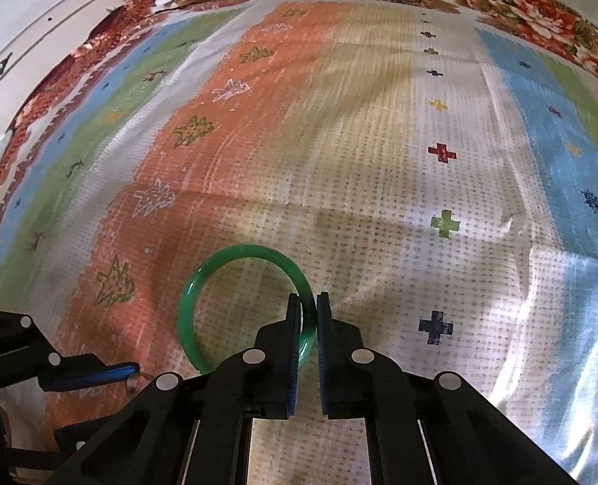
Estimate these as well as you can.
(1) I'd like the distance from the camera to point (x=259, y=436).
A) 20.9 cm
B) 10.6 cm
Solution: B
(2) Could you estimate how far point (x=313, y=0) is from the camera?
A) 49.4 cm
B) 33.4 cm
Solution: B
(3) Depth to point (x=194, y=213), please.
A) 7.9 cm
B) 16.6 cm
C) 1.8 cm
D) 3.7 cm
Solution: B
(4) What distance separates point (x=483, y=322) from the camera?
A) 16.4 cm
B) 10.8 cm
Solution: B
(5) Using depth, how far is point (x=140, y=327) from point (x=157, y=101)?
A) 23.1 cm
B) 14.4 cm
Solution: A
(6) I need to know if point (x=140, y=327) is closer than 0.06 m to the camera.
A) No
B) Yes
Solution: A
